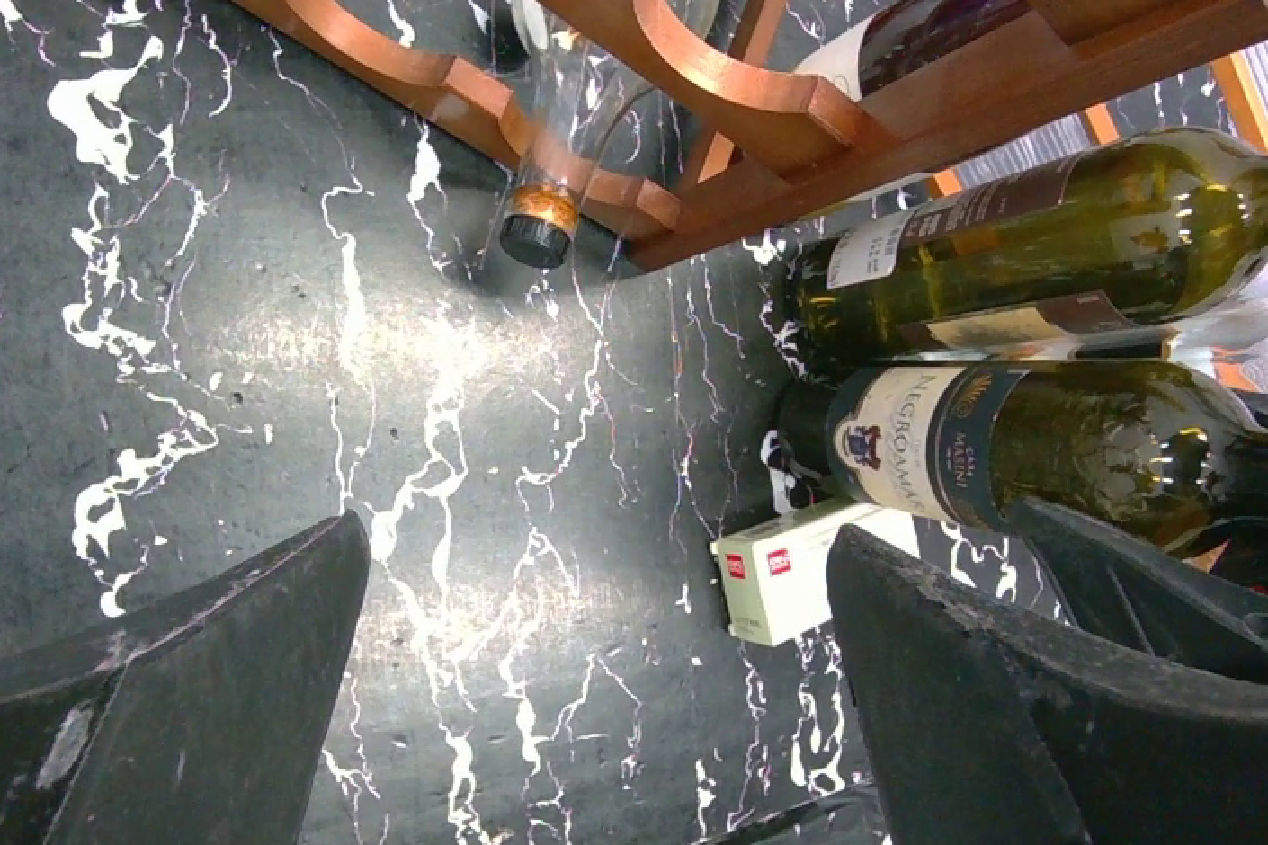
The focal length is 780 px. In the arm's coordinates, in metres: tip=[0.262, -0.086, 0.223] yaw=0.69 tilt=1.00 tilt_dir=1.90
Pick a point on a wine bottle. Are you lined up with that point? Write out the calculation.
Wine bottle: at (1112, 241)
Going straight down, the gripper lands at: (364, 491)
Error right in the picture ≈ 0.232 m
Error up in the picture ≈ 0.095 m
Picture right, in the arm's axes = (cos(yaw), sin(yaw)) = (cos(0.69), sin(0.69)) = (0.771, 0.637)
Picture up, in the arm's axes = (-sin(yaw), cos(yaw)) = (-0.637, 0.771)
Move = error right × picture right + error up × picture up = 0.232 × (0.771, 0.637) + 0.095 × (-0.637, 0.771) = (0.118, 0.221) m
New position = tip + move = (0.262, -0.086) + (0.118, 0.221) = (0.380, 0.135) m
Length of the move = √(0.118² + 0.221²) = 0.251 m
Lined up (within 0.02 m)? 0.251 ≥ 0.02, so no
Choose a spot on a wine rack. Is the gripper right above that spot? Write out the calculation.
Wine rack: at (799, 148)
Going straight down, the gripper lands at: (364, 491)
Error right in the picture ≈ 0.116 m
Error up in the picture ≈ 0.122 m
Picture right, in the arm's axes = (cos(yaw), sin(yaw)) = (cos(0.69), sin(0.69)) = (0.771, 0.637)
Picture up, in the arm's axes = (-sin(yaw), cos(yaw)) = (-0.637, 0.771)
Move = error right × picture right + error up × picture up = 0.116 × (0.771, 0.637) + 0.122 × (-0.637, 0.771) = (0.012, 0.168) m
New position = tip + move = (0.262, -0.086) + (0.012, 0.168) = (0.274, 0.082) m
Length of the move = √(0.012² + 0.168²) = 0.168 m
Lined up (within 0.02 m)? 0.168 ≥ 0.02, so no
